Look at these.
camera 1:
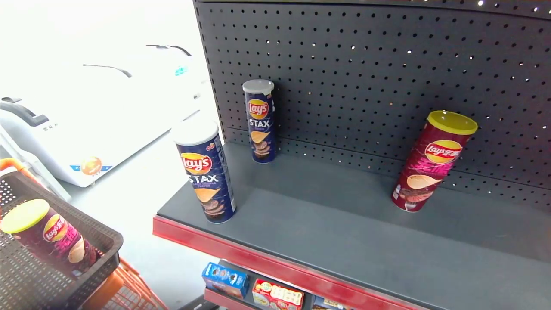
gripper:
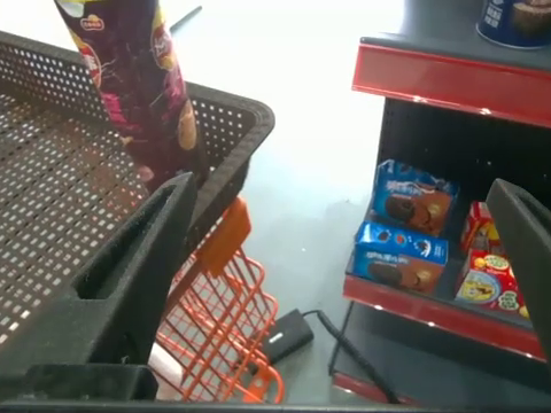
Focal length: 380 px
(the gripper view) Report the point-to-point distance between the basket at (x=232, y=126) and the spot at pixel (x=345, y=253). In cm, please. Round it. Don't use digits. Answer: Ninety-eight centimetres.
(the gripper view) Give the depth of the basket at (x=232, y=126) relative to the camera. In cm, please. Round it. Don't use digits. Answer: Thirty-eight centimetres.
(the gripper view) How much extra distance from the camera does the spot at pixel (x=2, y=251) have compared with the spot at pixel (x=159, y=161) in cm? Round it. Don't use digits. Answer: Five centimetres.
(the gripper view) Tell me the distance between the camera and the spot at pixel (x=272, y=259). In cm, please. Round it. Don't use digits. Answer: One hundred thirty-one centimetres.
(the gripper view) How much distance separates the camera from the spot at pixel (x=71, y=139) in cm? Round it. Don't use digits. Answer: Forty-seven centimetres.
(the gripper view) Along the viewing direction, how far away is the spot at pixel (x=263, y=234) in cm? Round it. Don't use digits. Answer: One hundred thirty-eight centimetres.
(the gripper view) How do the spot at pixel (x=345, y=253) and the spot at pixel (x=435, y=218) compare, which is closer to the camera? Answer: The spot at pixel (x=435, y=218).
